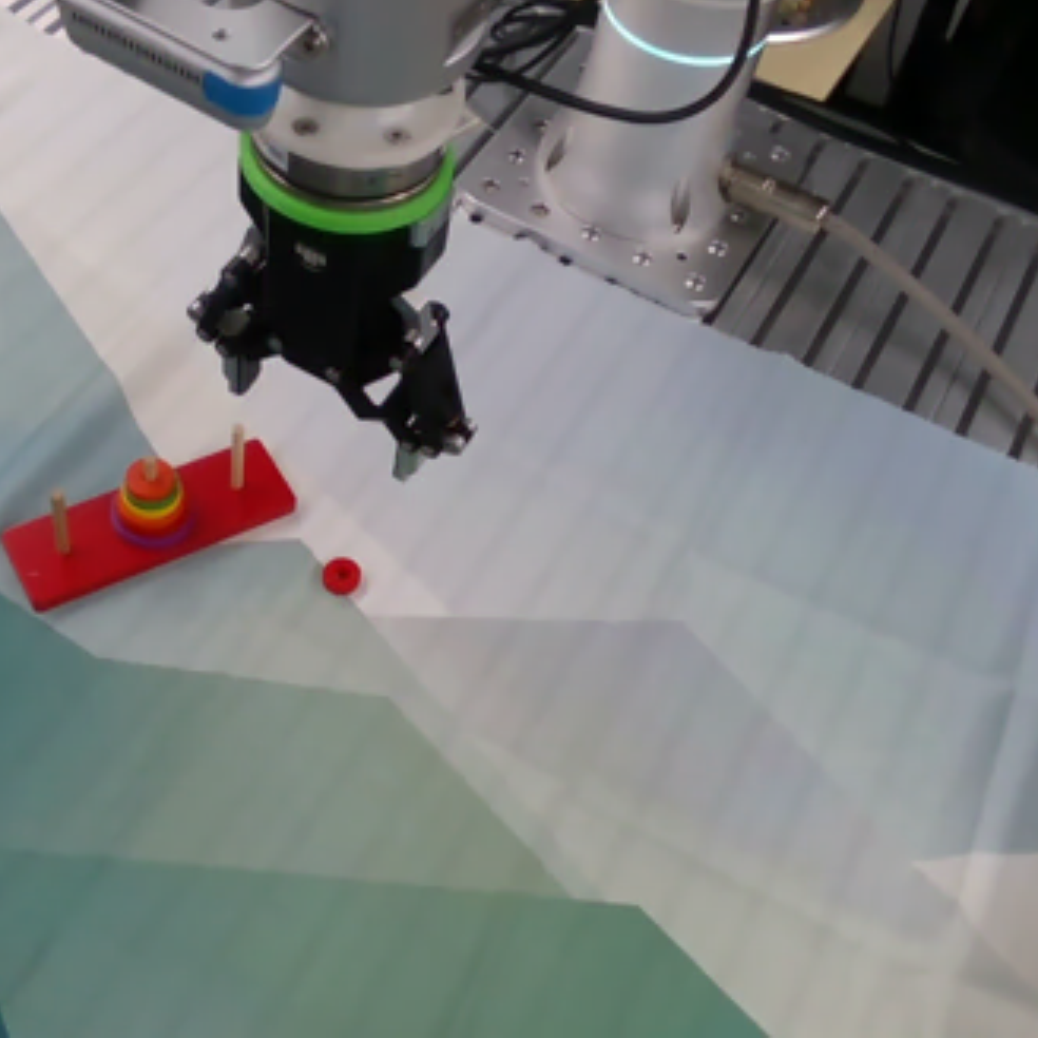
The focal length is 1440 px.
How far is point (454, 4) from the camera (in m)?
0.495
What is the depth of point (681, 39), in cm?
100.6
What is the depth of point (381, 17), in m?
0.487
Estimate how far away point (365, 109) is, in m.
0.518
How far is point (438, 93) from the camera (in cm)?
52.5
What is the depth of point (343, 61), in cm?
50.2
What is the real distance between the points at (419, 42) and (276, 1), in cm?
5.1
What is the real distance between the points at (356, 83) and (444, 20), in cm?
3.8
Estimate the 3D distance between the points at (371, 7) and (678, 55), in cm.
58.4
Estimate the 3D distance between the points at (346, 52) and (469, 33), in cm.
4.8
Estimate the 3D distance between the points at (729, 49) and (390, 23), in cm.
58.8
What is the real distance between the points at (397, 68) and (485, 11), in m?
0.042
